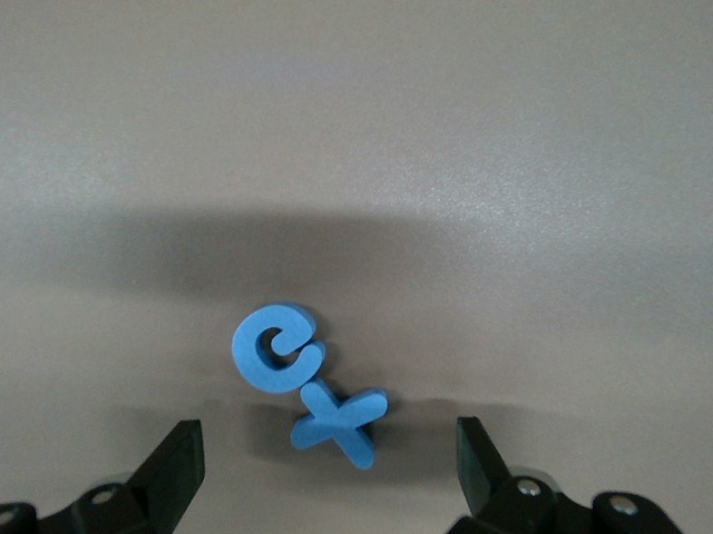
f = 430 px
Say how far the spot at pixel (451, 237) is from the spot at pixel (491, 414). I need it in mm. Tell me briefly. Somewhere around 67mm.
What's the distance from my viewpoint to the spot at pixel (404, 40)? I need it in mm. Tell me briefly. Estimated at 149mm.
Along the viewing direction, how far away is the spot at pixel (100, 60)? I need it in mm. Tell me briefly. It's roughly 154mm from the lens.
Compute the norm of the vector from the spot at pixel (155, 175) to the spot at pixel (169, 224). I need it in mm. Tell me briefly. 19mm or so.
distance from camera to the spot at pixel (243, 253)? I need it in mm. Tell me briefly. I'd say 158mm.
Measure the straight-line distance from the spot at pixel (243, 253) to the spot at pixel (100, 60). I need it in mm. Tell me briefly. Around 86mm, point to point.
